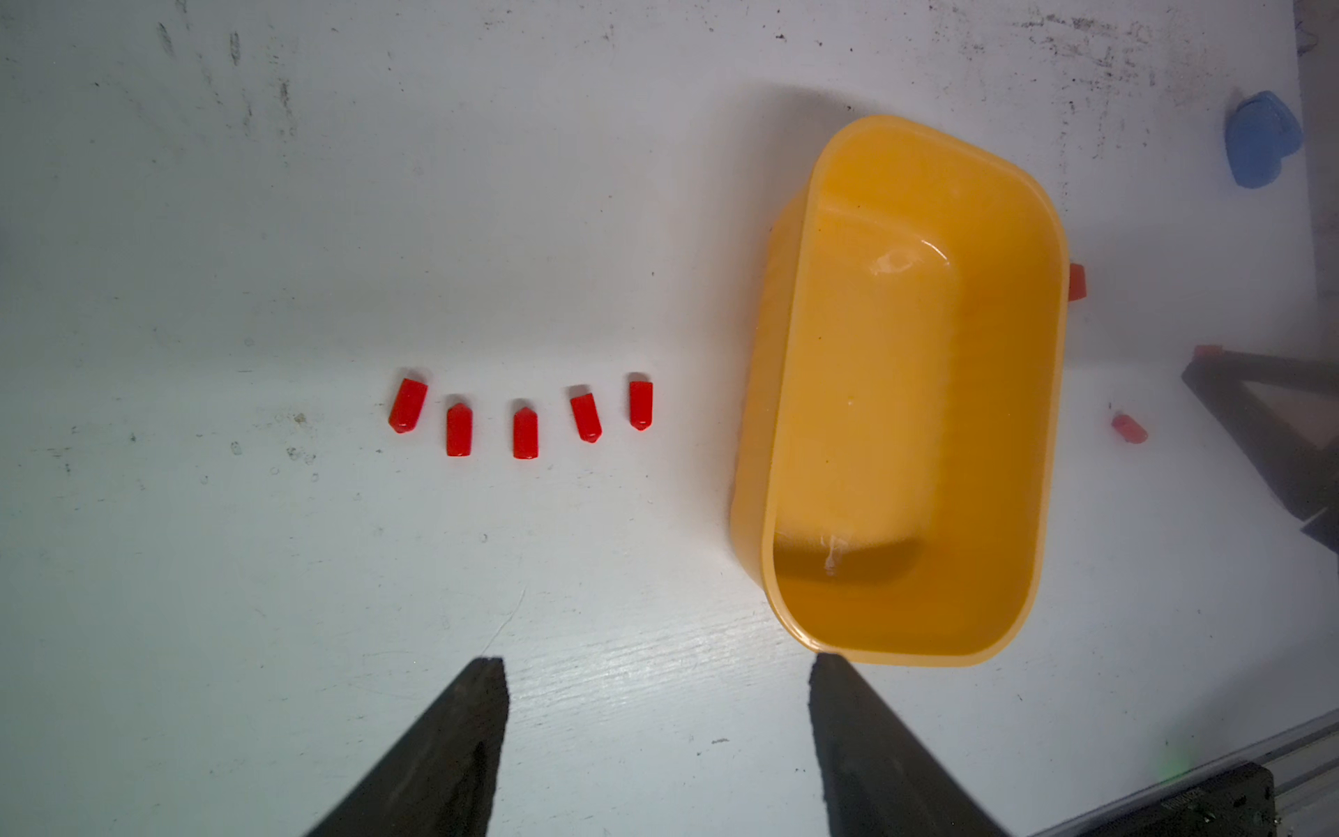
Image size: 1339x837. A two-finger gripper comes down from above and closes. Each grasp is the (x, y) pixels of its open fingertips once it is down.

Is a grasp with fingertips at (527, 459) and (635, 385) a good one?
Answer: No

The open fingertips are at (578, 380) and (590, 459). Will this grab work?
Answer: Yes

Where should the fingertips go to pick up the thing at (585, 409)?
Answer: [[584, 378], [589, 460]]

